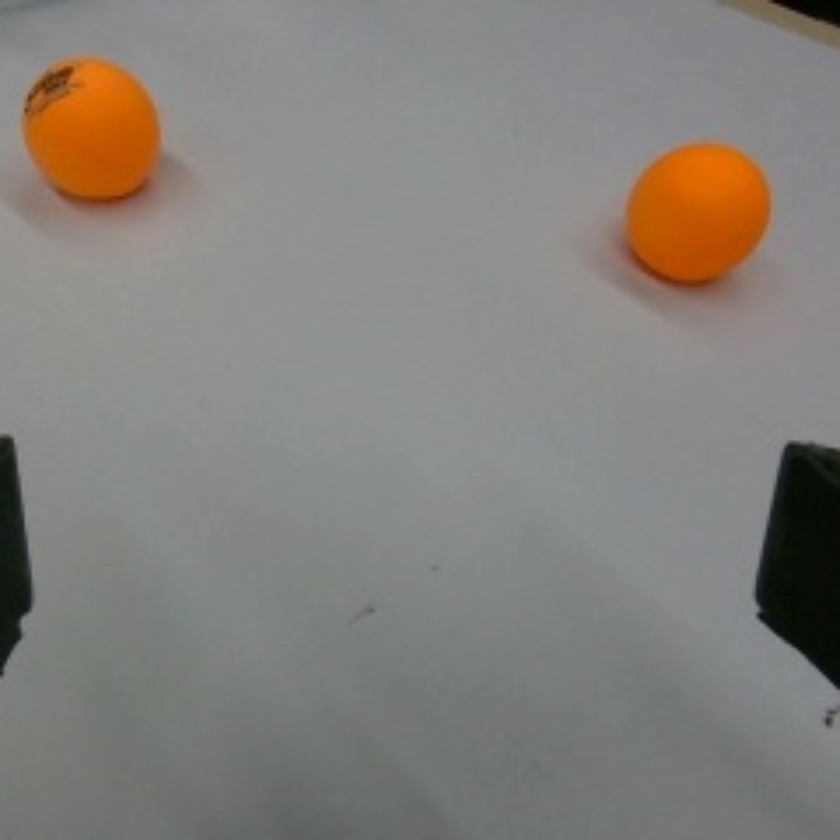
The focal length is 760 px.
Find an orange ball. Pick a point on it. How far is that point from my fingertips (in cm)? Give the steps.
Where the fingertips would meet: pixel (387, 463), depth ≈ 11.2 cm
Orange ball: pixel (701, 197), depth ≈ 21.3 cm
Ahead = object depth - fingertip depth = 21.3 - 11.2 = 10.1 cm
Right of the fingertips ≈ 9.7 cm
Down from the fingertips ≈ -6.9 cm
Distance = sqrt(ahead^2 + right^2 + down^2) = sqrt(10.1^2 + 9.7^2 + (-6.9)^2) = 15.6 cm
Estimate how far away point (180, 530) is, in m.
0.166
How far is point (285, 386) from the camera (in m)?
0.195
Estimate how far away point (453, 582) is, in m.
0.163
